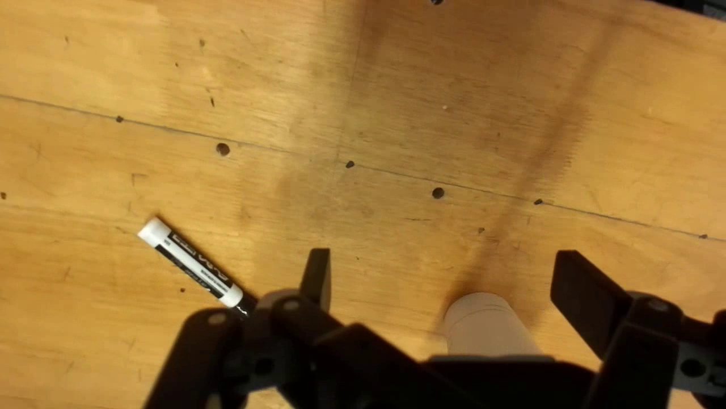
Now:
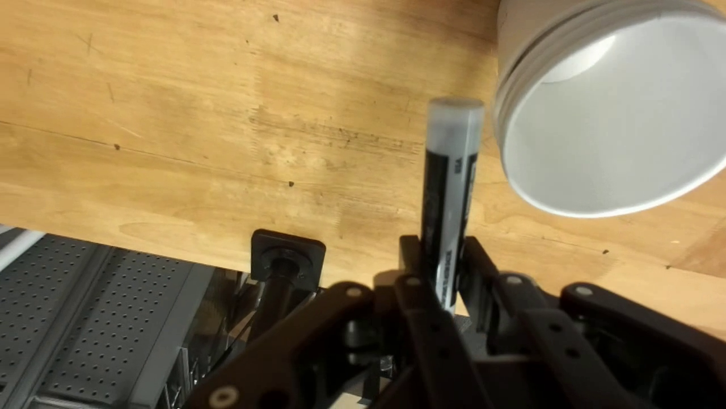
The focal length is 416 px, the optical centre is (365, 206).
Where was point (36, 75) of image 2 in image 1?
[77, 366]
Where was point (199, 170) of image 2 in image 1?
out of view
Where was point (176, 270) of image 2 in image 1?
out of view
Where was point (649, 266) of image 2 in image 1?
out of view
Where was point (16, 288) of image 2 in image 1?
out of view
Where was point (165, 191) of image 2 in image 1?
out of view
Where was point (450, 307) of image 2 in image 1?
moved
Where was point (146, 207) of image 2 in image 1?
out of view
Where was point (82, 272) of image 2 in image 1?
out of view
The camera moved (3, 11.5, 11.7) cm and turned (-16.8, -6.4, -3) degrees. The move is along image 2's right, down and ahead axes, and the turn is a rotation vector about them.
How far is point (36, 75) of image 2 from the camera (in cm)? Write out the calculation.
Same point in image 1: (77, 366)
Lens distortion: small
Without the rotation = (77, 366) rotated by (16.8, 6.4, 3) degrees = (151, 219)
Parallax in y = 219 - 75 = 144 px
Pixels from centre = 219 - 206 = 13 px
Depth = (focal length * move down - pixels from centre * move ahead) / parallax = (416 * 11.5 - 13 * 11.7) / 144 = (4784 - 152.1) / 144 = 4631.9 / 144 = 32.2 cm
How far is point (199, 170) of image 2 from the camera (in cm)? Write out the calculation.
Same point in image 1: out of view, so can't triangulate
Depth by eye ~ 37.5 cm
